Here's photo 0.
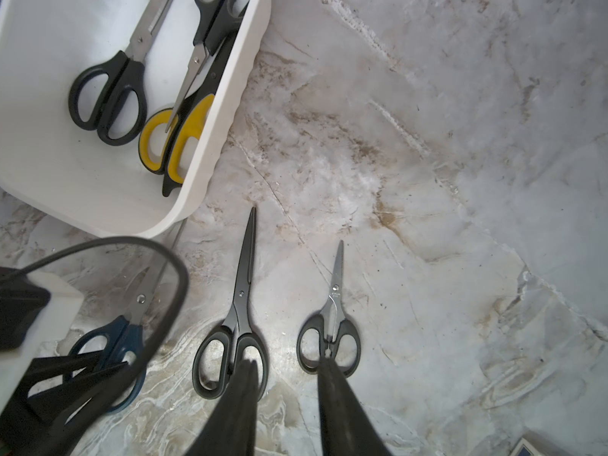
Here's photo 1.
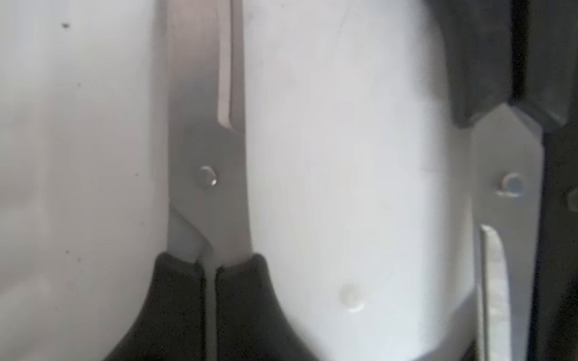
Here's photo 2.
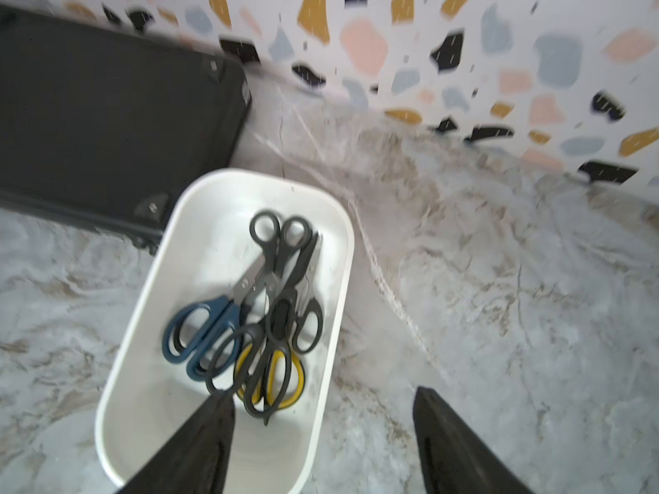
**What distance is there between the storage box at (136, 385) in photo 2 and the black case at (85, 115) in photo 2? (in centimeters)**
25.1

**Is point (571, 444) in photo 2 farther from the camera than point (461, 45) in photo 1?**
Yes.

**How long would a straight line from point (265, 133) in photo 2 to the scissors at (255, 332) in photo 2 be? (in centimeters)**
22.9

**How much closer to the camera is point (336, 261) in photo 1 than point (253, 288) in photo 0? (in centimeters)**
14.2

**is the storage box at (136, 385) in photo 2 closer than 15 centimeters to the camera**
No.

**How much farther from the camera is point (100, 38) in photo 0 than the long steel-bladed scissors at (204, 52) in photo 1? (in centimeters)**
13.9

